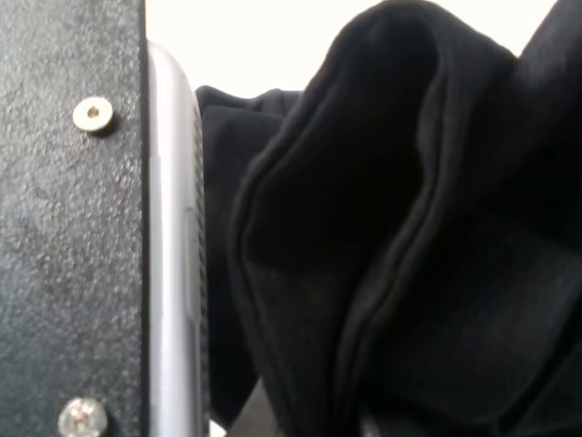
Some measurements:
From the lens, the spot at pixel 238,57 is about 12.8 inches away.
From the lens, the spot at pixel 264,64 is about 12.6 inches away.
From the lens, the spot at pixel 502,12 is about 11.2 inches away.
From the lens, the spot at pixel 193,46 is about 13.3 inches away.
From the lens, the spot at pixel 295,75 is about 12.3 inches away.
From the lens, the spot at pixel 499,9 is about 11.2 inches away.
